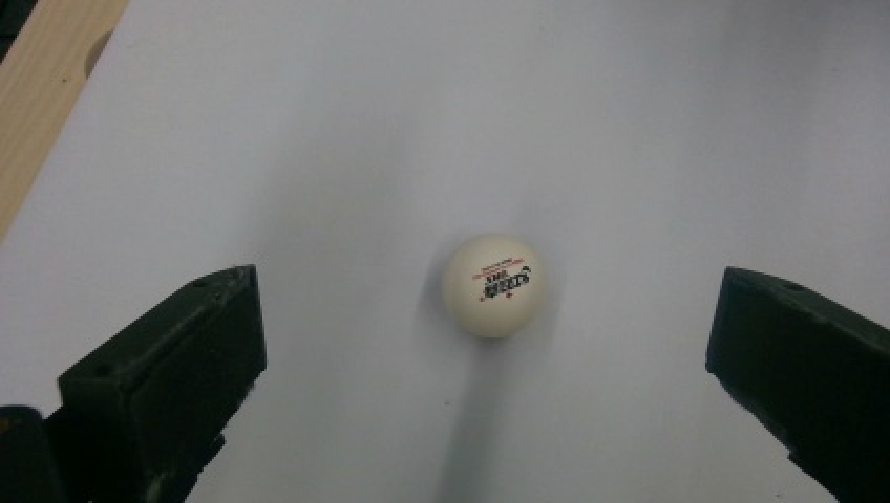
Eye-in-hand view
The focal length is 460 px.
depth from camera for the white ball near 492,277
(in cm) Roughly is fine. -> Depth: 16 cm.
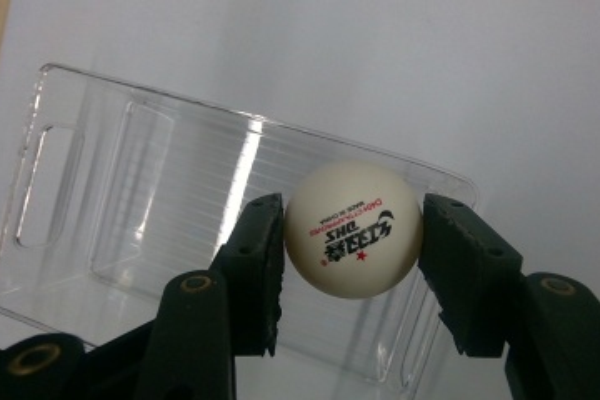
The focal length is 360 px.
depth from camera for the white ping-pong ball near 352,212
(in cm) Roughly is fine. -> Depth: 8 cm.
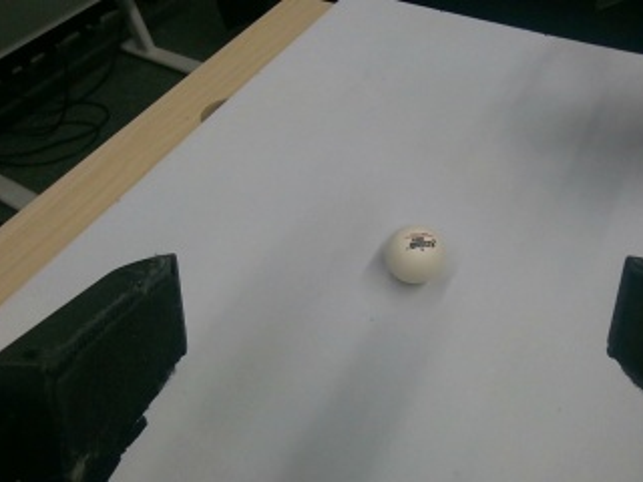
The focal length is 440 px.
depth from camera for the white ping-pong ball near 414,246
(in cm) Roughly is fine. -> Depth: 29 cm.
